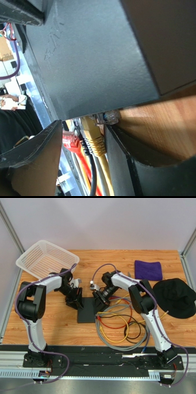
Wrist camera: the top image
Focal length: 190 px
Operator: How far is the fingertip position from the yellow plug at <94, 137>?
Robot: The yellow plug at <94, 137> is 17 mm away.
